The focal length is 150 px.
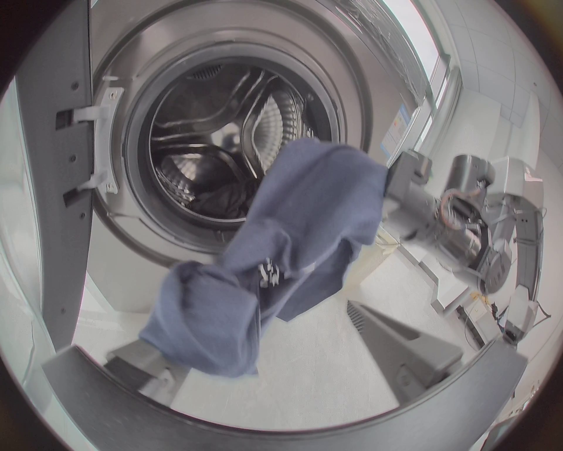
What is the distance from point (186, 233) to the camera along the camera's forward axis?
225 millimetres

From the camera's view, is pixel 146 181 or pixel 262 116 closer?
pixel 146 181

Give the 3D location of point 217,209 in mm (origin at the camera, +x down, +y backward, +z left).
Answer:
(-36, -346, 153)

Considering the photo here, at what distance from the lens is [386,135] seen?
24.1 cm

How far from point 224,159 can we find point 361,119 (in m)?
0.383

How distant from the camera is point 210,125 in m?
0.350

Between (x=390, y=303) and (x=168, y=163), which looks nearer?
(x=168, y=163)

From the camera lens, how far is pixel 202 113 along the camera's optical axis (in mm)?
323

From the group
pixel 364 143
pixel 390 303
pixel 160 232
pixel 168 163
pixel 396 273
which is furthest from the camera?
pixel 396 273

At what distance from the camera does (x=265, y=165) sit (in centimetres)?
50.4

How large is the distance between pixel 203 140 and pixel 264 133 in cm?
18.5

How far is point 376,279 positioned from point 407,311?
14.19 inches

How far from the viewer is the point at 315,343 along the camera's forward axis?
1.536ft

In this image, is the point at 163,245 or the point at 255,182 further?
the point at 255,182

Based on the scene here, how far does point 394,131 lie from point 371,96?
0.363ft

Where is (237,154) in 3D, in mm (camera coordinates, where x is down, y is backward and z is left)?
(-217, -438, 138)

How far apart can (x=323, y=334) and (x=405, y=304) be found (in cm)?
90.0

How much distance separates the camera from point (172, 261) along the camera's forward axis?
24.2 cm

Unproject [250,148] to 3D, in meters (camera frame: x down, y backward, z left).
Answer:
(-0.239, -0.443, 0.096)

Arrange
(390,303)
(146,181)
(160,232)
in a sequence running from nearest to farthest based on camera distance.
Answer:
(146,181) → (160,232) → (390,303)

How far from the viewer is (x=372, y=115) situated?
204mm

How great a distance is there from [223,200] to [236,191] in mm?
43

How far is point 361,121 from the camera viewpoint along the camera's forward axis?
8.26 inches
